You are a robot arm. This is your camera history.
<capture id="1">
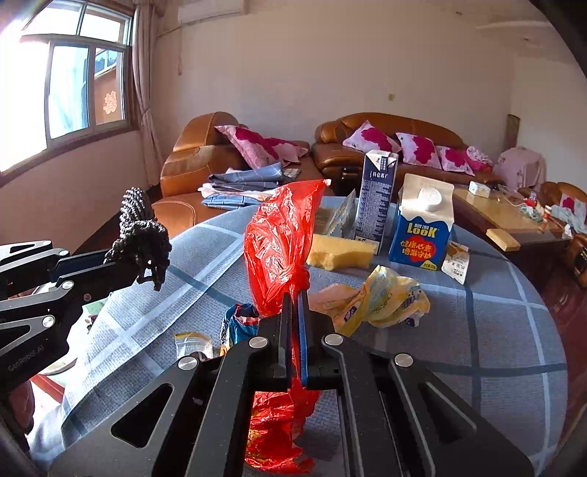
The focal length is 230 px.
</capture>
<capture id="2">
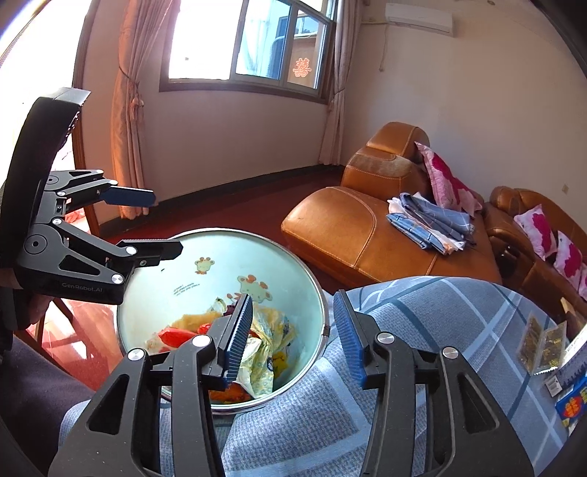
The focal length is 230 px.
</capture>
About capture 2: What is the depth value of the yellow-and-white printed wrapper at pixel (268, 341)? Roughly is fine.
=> 0.2 m
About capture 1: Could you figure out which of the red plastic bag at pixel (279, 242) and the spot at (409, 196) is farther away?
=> the spot at (409, 196)
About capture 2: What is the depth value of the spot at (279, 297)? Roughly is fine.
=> 0.3 m
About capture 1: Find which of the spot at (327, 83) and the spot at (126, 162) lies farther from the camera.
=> the spot at (327, 83)
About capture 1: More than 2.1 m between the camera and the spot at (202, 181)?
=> no
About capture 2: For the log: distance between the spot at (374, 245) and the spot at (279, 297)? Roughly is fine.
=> 0.6 m
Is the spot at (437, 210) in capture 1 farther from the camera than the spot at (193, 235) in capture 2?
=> no
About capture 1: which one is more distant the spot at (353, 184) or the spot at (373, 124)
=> the spot at (373, 124)
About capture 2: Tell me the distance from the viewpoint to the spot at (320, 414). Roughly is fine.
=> 0.1 m
